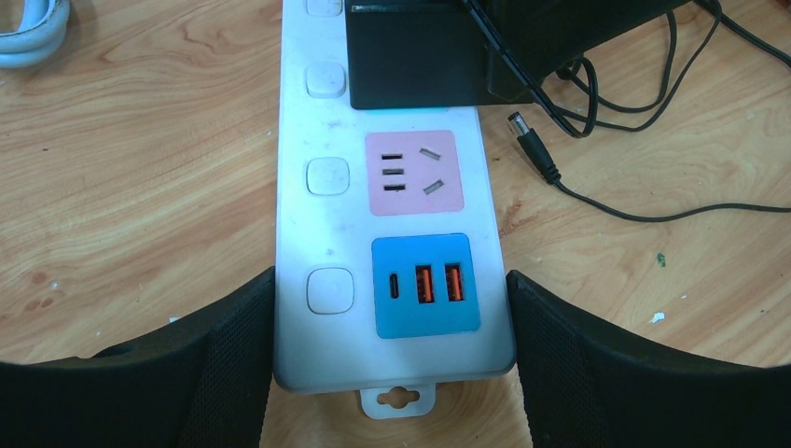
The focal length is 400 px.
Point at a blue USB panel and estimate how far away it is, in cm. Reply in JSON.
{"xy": [427, 285], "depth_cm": 13.3}
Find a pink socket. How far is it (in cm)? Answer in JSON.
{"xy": [413, 173], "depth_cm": 14.6}
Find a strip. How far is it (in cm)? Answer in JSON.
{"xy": [298, 232], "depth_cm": 13.7}
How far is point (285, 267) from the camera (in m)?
0.13
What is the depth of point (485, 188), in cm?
14.6
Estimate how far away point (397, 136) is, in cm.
15.2
